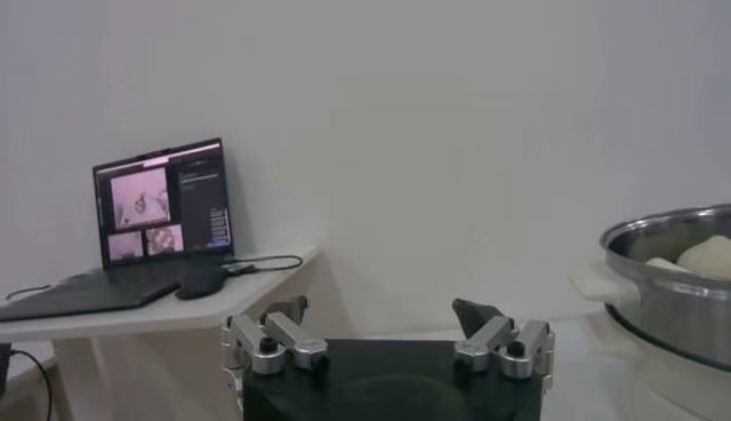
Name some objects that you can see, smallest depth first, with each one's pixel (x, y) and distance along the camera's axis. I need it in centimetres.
- metal steamer pot: [685, 315], 29.1 cm
- black computer mouse: [193, 286], 55.0 cm
- black laptop: [163, 219], 83.4 cm

